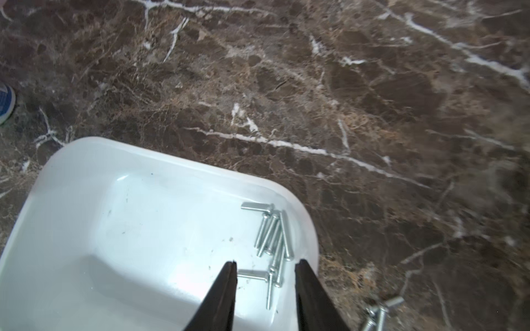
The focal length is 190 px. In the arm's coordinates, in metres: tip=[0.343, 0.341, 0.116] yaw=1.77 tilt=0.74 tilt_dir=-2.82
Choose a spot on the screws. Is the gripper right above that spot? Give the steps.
Screws: pixel (272, 238)
Going straight down, the gripper lands at: (274, 246)
Offset right in the picture ≈ -0.002 m
Offset up in the picture ≈ 0.007 m
Picture right, in the arm's axes = (cos(yaw), sin(yaw)) = (cos(1.77), sin(1.77)) = (-0.198, 0.980)
Picture up, in the arm's axes = (-sin(yaw), cos(yaw)) = (-0.980, -0.198)
Move = offset right × picture right + offset up × picture up = -0.002 × (-0.198, 0.980) + 0.007 × (-0.980, -0.198) = (-0.006, -0.003) m
Target = tip + move = (0.343, 0.341) + (-0.006, -0.003) = (0.337, 0.338) m
Length of the move = √((-0.006)² + (-0.003)²) = 0.007 m
Lined up (within 0.02 m)? 0.007 < 0.02, so yes
